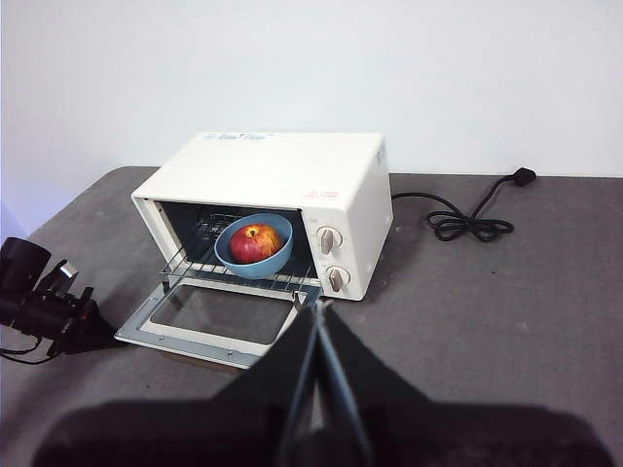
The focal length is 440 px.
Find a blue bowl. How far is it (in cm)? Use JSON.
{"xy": [265, 268], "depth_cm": 62.3}
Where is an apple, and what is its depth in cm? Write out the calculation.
Location: (254, 242)
Endpoints: (231, 254), (276, 231)
Apparent size = √((276 - 231)² + (254 - 231)²) = 51 px
Actual size ≈ 7.5 cm
Distance = focal length × actual size / apparent size = 440 × 7.5 / 51 = 64.7 cm
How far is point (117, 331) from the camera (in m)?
0.728
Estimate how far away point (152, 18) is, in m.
0.894
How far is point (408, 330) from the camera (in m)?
0.644
